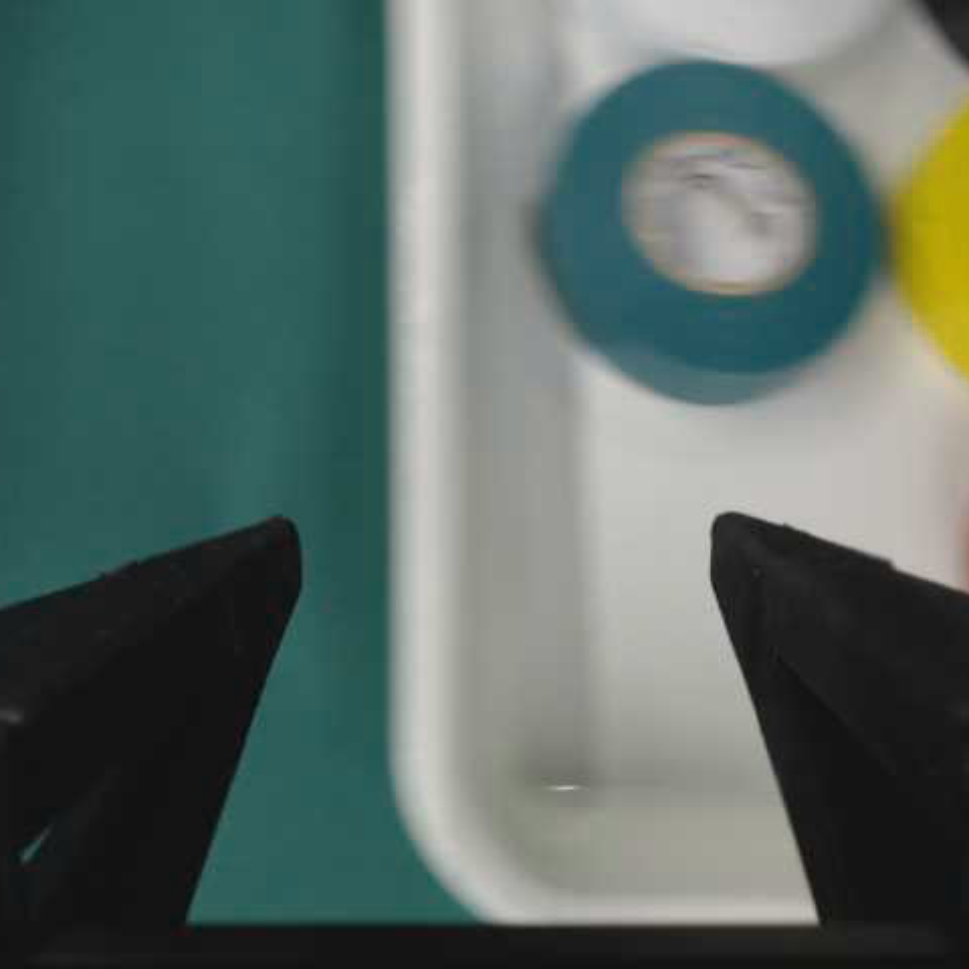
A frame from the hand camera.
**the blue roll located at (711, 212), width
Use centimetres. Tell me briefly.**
For the blue roll located at (711, 212), the width is 6.7 centimetres.

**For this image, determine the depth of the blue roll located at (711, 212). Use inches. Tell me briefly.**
The z-distance from the camera to the blue roll located at (711, 212) is 11.2 inches.

